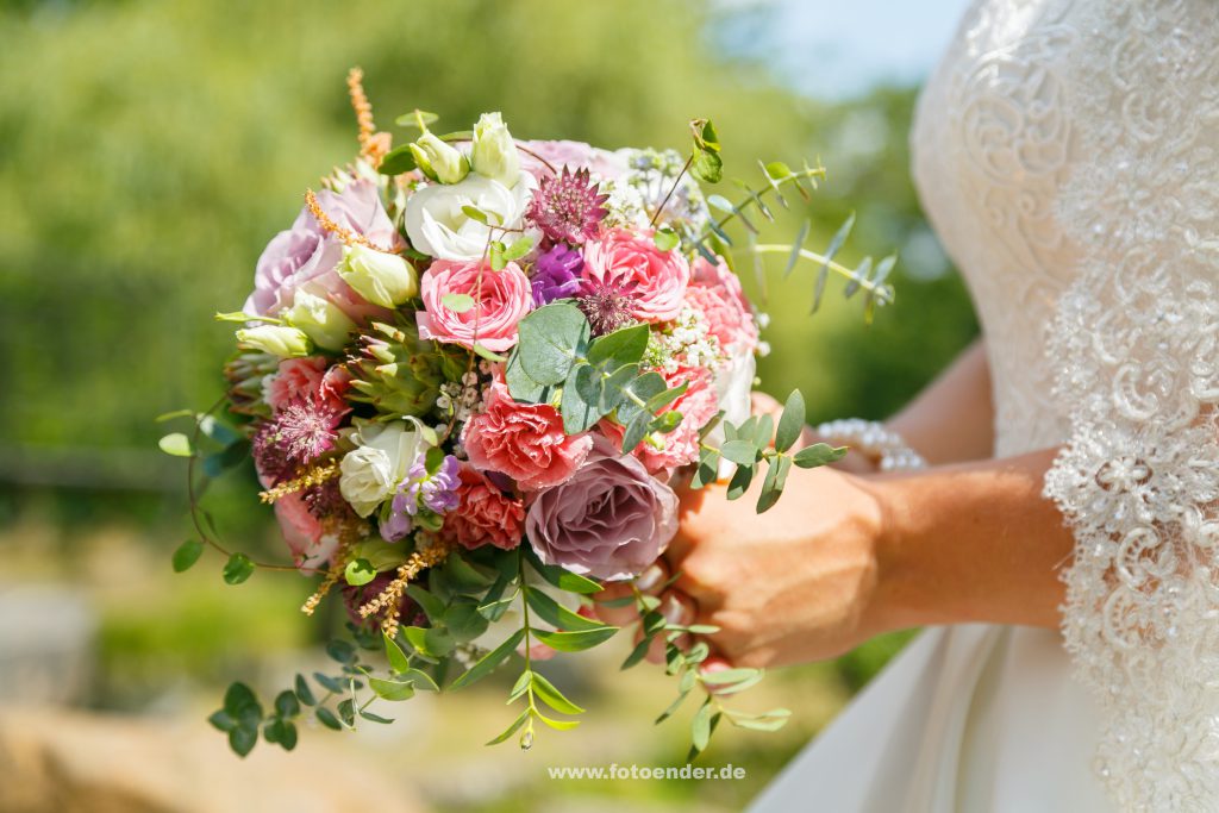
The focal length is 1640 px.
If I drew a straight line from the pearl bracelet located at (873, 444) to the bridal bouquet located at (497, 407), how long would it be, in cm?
About 32.3 centimetres, straight-line.
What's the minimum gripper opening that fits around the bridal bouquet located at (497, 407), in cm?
Around 29.6 centimetres, I'd say.
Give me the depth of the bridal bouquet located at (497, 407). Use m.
Looks like 0.677 metres.
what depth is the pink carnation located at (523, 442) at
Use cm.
Looks like 67.2 centimetres.
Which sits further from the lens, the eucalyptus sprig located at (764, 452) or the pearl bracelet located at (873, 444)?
The pearl bracelet, I'd say.
